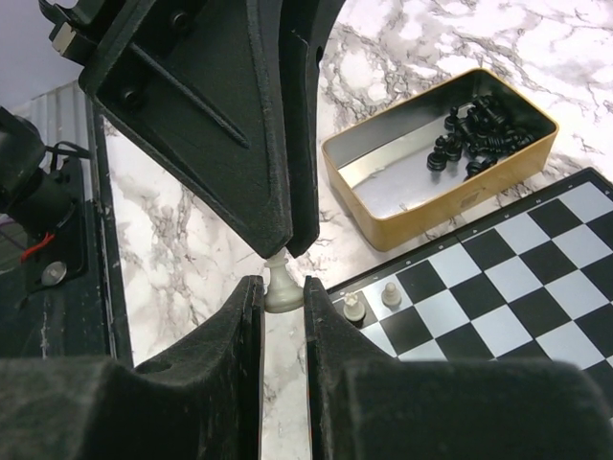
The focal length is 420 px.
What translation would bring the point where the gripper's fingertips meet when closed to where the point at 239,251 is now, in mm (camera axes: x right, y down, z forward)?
(-61, 2, 277)

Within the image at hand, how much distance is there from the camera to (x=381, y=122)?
42.9 cm

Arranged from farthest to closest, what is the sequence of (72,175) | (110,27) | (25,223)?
(72,175)
(25,223)
(110,27)

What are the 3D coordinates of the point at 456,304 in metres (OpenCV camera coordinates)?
(0.120, 0.059, 0.334)

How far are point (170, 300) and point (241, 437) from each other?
358 millimetres

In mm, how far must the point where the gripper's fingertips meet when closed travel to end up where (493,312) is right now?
237

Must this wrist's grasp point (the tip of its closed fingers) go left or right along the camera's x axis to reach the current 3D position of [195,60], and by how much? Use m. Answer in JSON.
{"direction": "left", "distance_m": 0.028}

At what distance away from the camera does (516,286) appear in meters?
0.331

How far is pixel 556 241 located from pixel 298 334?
0.230 m

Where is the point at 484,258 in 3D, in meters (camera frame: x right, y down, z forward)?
(0.149, 0.024, 0.350)

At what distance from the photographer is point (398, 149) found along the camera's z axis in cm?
45.0

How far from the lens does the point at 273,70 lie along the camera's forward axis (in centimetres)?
12.9

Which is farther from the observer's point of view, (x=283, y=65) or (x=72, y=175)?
(x=72, y=175)

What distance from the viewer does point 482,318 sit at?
1.061 ft

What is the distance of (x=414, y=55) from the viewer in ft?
1.755

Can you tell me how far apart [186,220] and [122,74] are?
340 millimetres

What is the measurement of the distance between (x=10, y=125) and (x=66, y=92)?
11.91 inches

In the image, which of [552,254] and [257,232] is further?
[552,254]

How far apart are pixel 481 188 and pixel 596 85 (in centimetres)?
20.8

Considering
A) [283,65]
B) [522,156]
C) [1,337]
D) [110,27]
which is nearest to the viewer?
[110,27]

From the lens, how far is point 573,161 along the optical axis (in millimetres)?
402

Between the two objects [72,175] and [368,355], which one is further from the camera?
[72,175]

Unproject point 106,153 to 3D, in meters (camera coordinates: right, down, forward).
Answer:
(-0.271, -0.103, 0.558)

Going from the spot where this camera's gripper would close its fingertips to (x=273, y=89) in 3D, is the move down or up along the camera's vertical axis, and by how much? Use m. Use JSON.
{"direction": "up", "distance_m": 0.063}

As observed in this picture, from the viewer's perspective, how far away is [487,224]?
0.367 meters

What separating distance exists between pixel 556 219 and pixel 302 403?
0.263m

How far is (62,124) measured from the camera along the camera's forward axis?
616mm
